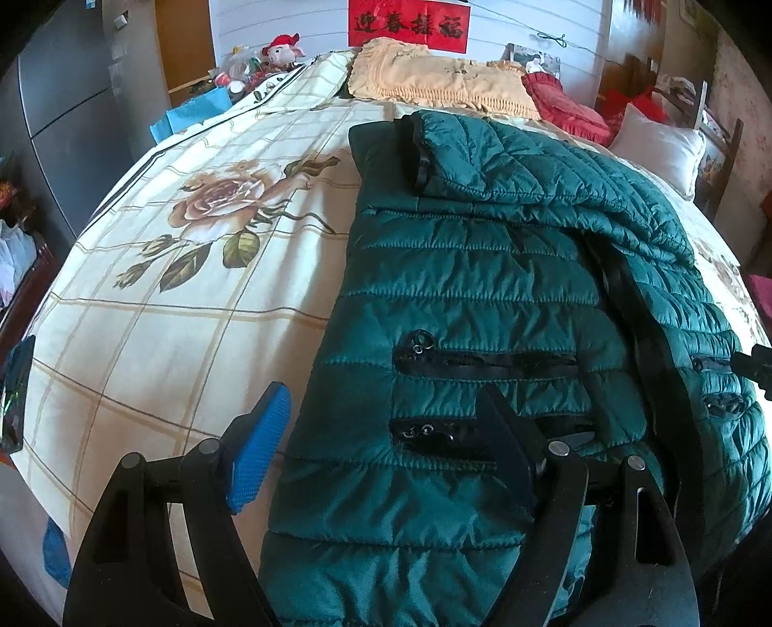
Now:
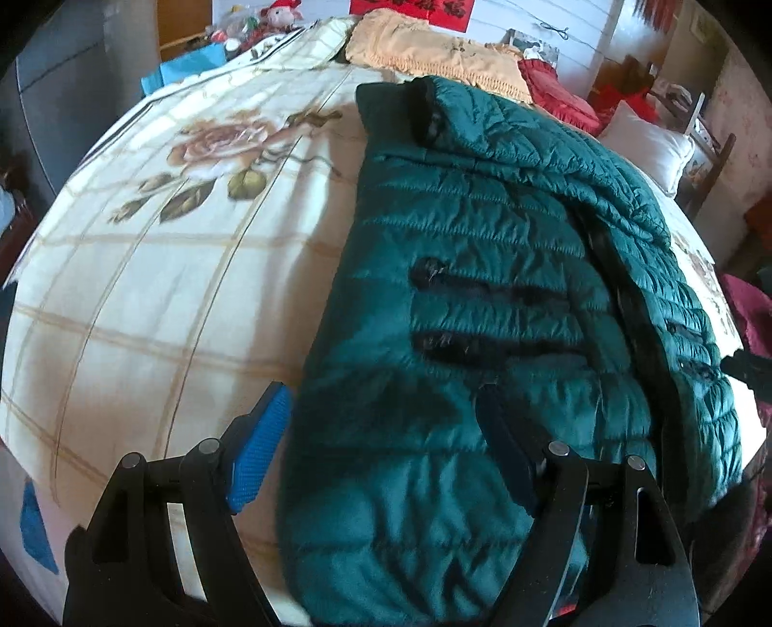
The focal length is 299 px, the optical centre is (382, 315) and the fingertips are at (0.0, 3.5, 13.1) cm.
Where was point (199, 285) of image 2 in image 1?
[194, 360]
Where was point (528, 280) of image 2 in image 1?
[530, 345]
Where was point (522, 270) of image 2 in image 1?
[524, 333]
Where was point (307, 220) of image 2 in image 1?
[296, 289]
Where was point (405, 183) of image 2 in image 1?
[394, 241]
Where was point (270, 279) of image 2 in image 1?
[259, 357]
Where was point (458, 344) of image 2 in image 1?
[442, 433]
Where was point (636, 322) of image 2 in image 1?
[655, 370]
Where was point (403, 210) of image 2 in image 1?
[392, 274]
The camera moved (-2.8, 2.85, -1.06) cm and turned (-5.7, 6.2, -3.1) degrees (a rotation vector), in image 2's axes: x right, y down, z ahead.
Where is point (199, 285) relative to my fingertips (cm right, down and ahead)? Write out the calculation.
Match in image 1: (194, 360)
Lens distortion: too large to triangulate
Depth by eye ≈ 18.1 cm
Right of the camera ≈ -12.8 cm
Down from the camera ≈ -2.1 cm
Offset = (right, down, depth) − fingertips = (-12.8, -2.1, 18.1) − (0.0, 3.5, 13.1) = (-12.8, -5.6, 5.0) cm
Between the fingers? no
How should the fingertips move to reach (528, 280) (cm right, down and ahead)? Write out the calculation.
Match in image 1: (530, 345)
Lens distortion: too large to triangulate
Depth by eye ≈ 18.0 cm
Right of the camera ≈ 9.7 cm
Down from the camera ≈ -2.3 cm
Offset = (right, down, depth) − fingertips = (9.7, -2.3, 18.0) − (0.0, 3.5, 13.1) = (9.7, -5.8, 4.9) cm
Between the fingers? no
